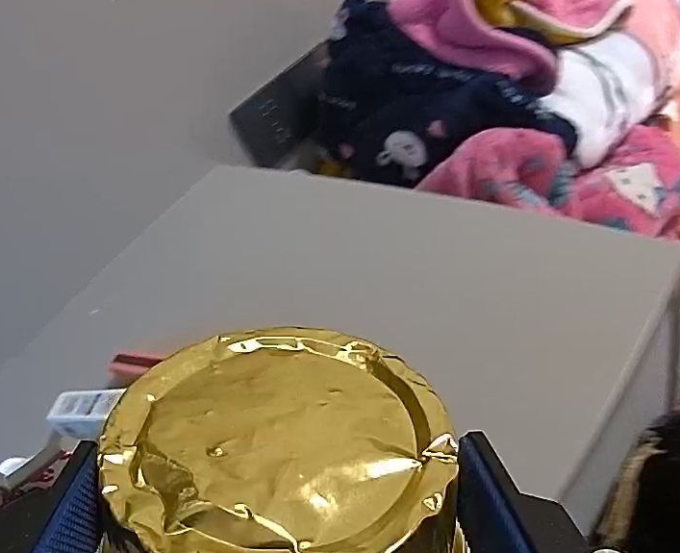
The distance between the lens and pixel 522,187 is 47.2 cm.
The real-world distance between pixel 563,237 and pixel 290,439 is approximately 28.6 cm.
The nearer to the camera, of pixel 24,363 and pixel 331,444, is pixel 331,444.
In camera coordinates, pixel 241,552 has a depth of 7.9 cm.
Pixel 563,237 has a depth from the camera of 34.0 cm.
Judging by eye, pixel 310,432 is 10.1 cm from the camera.
